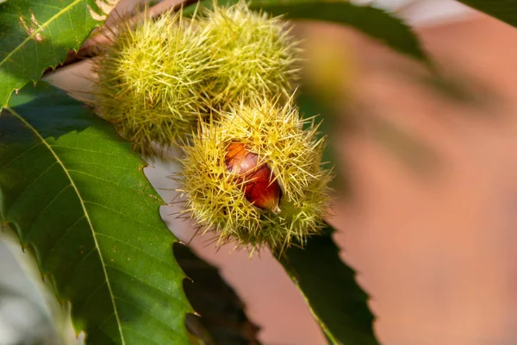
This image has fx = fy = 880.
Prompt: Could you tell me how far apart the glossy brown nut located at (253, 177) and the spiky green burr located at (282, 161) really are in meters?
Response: About 0.011 m, straight-line.

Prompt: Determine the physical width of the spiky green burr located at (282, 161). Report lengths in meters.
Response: That'd be about 0.053 m.

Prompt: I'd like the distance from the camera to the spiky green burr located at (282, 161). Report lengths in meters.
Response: Its depth is about 0.297 m.

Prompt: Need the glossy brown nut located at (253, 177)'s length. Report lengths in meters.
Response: Looks like 0.028 m.

